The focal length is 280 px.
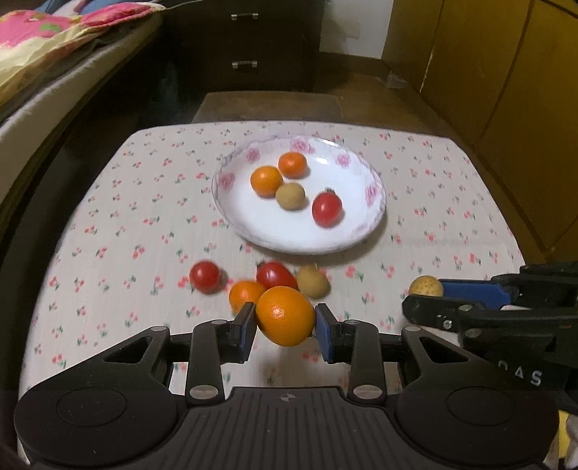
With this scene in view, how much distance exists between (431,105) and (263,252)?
1.07 metres

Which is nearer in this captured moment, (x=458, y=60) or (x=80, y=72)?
(x=80, y=72)

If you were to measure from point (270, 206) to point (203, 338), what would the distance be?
0.751 ft

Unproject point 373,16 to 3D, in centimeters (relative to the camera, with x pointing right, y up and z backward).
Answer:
(43.7, 114.2, -106.4)

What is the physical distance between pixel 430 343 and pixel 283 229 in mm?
216

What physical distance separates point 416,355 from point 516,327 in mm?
54

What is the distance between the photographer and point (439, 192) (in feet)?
1.16

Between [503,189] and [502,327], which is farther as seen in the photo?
[503,189]

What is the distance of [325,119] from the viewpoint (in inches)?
18.67

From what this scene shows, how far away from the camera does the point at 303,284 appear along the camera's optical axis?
0.24 m

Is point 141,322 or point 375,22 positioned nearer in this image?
point 141,322

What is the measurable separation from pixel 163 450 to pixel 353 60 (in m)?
1.63

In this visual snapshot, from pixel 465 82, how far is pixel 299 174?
2.818ft

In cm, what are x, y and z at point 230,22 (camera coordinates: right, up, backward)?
(-20.4, 75.6, -76.0)

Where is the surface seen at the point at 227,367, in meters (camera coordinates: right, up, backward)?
(-0.050, -0.108, -0.206)

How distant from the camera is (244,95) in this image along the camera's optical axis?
52.4cm

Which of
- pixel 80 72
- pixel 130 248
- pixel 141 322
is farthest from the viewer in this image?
pixel 80 72

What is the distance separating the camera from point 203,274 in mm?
232

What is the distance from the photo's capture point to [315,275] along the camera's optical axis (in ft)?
0.79

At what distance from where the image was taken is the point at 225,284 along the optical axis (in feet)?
0.83

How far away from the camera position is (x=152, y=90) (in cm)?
69.5

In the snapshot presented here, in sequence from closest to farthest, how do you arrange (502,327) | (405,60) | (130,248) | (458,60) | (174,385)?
(502,327)
(174,385)
(130,248)
(458,60)
(405,60)

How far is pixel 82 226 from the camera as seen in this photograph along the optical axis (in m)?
0.28
